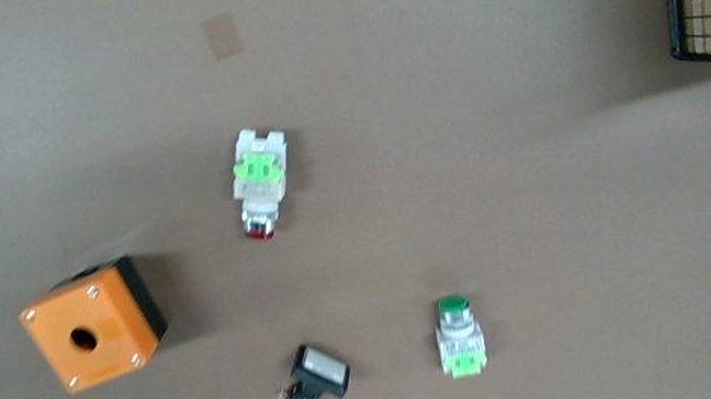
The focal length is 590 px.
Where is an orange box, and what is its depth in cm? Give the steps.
Pixel: (99, 325)
Opposite edges: (46, 356), (150, 297)
Size in pixels = sqrt((150 - 46)**2 + (356 - 297)**2) = 120 px
Physical size ~ 9.1 cm
Depth = focal length * physical size / size in pixels = 590 * 9.1 / 120 = 44.7 cm
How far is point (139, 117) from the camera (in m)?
0.45
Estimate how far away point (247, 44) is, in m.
0.43
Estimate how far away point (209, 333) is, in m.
0.52
